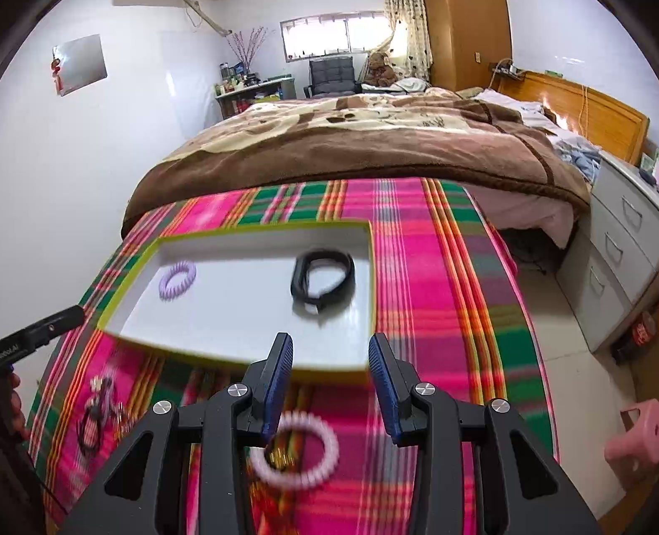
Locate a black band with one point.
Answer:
(323, 281)

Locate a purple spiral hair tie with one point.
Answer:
(177, 280)

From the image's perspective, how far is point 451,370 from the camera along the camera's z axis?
0.161 m

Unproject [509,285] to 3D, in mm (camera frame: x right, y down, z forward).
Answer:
(173, 16, 204)

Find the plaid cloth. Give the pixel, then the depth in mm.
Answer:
(435,288), 217 mm

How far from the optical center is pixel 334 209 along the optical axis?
33.0 centimetres

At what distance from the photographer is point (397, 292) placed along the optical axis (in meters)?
0.221

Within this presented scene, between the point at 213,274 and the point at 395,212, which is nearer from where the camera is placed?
the point at 213,274

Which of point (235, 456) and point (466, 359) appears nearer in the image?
point (235, 456)

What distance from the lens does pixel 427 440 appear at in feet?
0.180

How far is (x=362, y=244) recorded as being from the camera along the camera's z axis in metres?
0.254

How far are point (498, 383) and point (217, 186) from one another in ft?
2.560

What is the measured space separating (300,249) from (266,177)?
1.616ft

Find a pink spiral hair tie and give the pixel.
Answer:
(295, 453)

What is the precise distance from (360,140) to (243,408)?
0.792 metres

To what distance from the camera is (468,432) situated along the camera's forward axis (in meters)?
0.061

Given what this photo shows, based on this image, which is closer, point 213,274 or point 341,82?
point 213,274

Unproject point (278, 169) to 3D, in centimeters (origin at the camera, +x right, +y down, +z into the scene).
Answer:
(-14.3, -27.8, 67.8)

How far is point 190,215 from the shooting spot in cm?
39.2

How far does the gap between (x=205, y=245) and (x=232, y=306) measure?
0.104 metres

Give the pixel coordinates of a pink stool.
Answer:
(638, 434)

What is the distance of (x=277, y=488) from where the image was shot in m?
0.115
